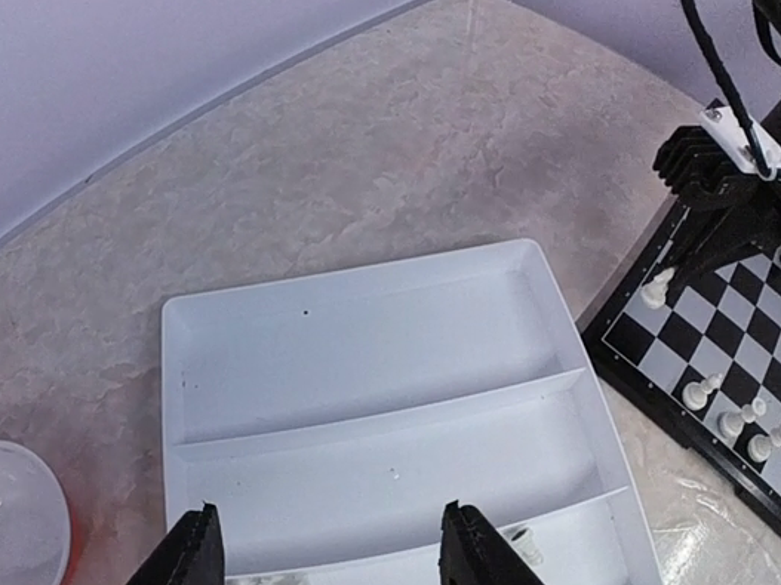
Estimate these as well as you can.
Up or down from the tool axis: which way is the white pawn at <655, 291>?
It's down in the gripper's frame.
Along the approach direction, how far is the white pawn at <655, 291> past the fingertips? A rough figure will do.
190 millimeters forward.
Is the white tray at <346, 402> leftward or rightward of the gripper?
Right for the white tray at <346, 402>.
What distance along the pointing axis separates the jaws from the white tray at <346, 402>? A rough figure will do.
Approx. 199 millimeters.
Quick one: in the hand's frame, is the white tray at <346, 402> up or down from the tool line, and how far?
Move 134 millimeters down.
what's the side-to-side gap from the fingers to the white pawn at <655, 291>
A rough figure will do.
My estimate is 212 millimeters right.
